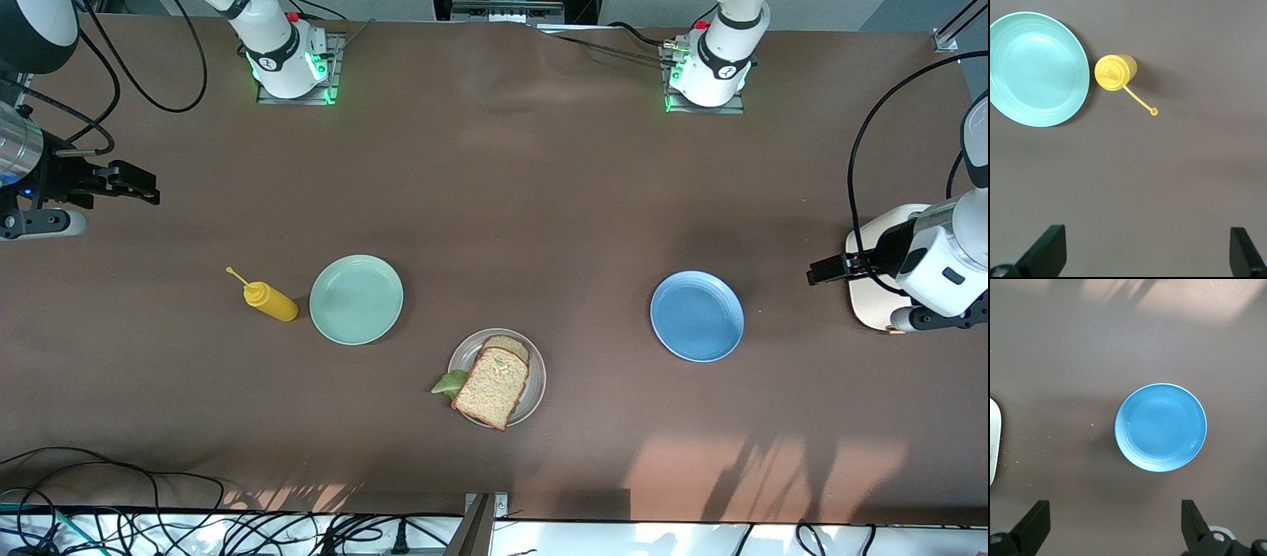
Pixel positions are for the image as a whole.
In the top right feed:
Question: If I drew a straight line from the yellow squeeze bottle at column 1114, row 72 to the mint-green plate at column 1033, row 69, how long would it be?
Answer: 22.7 cm

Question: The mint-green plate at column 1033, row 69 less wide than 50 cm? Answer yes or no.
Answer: Yes

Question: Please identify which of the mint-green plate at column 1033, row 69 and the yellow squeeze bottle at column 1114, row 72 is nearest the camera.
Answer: The yellow squeeze bottle

